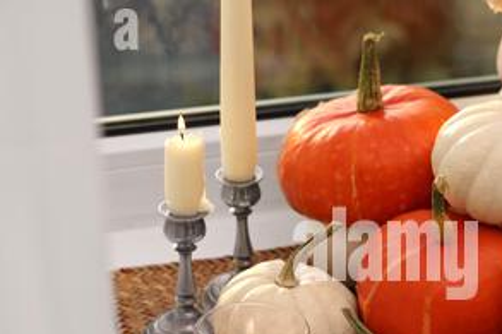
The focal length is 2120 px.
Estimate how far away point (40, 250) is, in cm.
125.5
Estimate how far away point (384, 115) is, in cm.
177.3
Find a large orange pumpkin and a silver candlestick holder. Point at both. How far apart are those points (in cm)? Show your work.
Large orange pumpkin: at (364, 149), depth ~ 175.1 cm
Silver candlestick holder: at (185, 310), depth ~ 177.9 cm
Difference across the image ~ 20.0 cm
Depth difference = 177.9 - 175.1 = 2.8 cm
Distance = sqrt(difference across the image**2 + depth difference**2) = sqrt(20.0**2 + 2.8**2) = 20.2 cm
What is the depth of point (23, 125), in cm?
122.4
